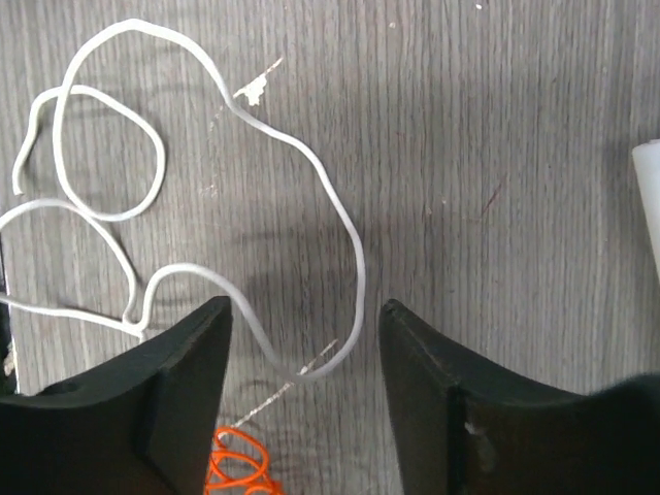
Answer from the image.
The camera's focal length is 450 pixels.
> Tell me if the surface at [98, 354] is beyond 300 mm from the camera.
No.
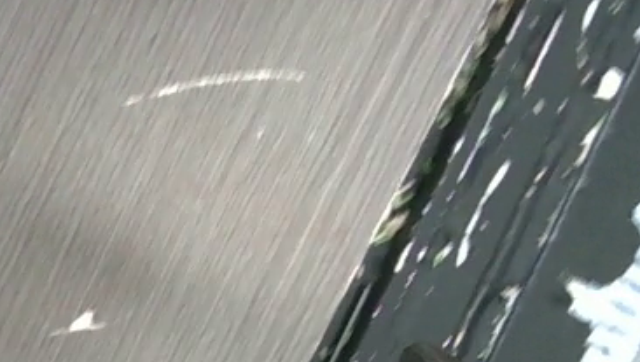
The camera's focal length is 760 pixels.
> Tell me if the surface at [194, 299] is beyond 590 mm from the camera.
No.
